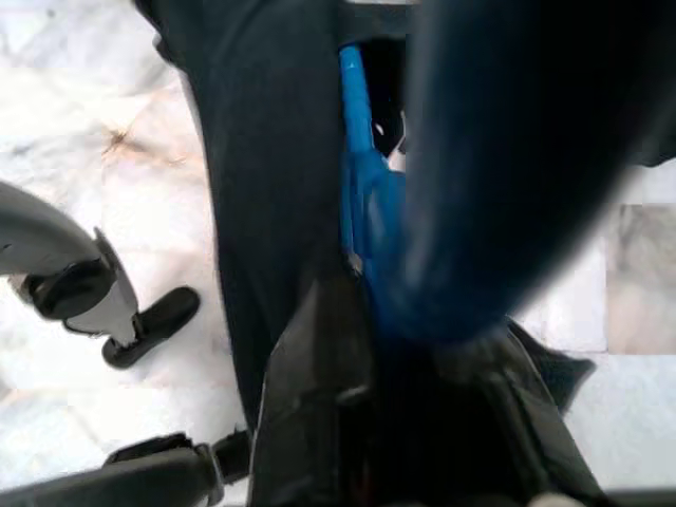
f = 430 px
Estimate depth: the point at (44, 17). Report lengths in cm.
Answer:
I'd estimate 102.0 centimeters.
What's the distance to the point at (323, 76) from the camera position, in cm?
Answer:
I'd say 13.2 centimeters.
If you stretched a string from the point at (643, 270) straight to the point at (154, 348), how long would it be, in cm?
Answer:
That's roughly 92.4 centimeters.
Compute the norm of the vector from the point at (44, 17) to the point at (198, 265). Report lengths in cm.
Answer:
Looks like 76.5 centimeters.
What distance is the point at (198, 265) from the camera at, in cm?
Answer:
About 79.2 centimeters from the camera.
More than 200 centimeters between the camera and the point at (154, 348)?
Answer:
No
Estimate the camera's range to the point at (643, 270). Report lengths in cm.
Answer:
81.0 centimeters from the camera.
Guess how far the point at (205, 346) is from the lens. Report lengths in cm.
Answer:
That's 75.8 centimeters.
